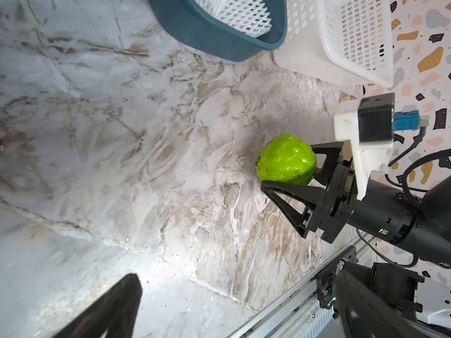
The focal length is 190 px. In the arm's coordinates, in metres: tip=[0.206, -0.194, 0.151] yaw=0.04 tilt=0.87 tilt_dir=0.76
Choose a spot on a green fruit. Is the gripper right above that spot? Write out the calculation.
Green fruit: pixel (286, 162)
Where the gripper would land: (149, 232)
Error right in the image ≈ 0.127 m
Error up in the image ≈ 0.069 m
Image right, in the arm's axes = (cos(yaw), sin(yaw)) = (cos(0.04), sin(0.04)) = (0.999, 0.040)
Image up, in the arm's axes = (-sin(yaw), cos(yaw)) = (-0.040, 0.999)
Move = error right · image right + error up · image up = 0.127 · (0.999, 0.040) + 0.069 · (-0.040, 0.999) = (0.124, 0.074) m
Goal = tip + move = (0.206, -0.194) + (0.124, 0.074) = (0.330, -0.120) m
Distance to move = √(0.124² + 0.074²) = 0.144 m
Lined up (within 0.02 m)? 0.144 ≥ 0.02, so no
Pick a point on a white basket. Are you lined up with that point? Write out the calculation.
White basket: pixel (326, 32)
Where the gripper would land: (149, 232)
Error right in the image ≈ 0.160 m
Error up in the image ≈ 0.214 m
Image right, in the arm's axes = (cos(yaw), sin(yaw)) = (cos(0.04), sin(0.04)) = (0.999, 0.040)
Image up, in the arm's axes = (-sin(yaw), cos(yaw)) = (-0.040, 0.999)
Move = error right · image right + error up · image up = 0.160 · (0.999, 0.040) + 0.214 · (-0.040, 0.999) = (0.151, 0.220) m
Goal = tip + move = (0.206, -0.194) + (0.151, 0.220) = (0.357, 0.026) m
Distance to move = √(0.151² + 0.220²) = 0.267 m
Lined up (within 0.02 m)? 0.267 ≥ 0.02, so no
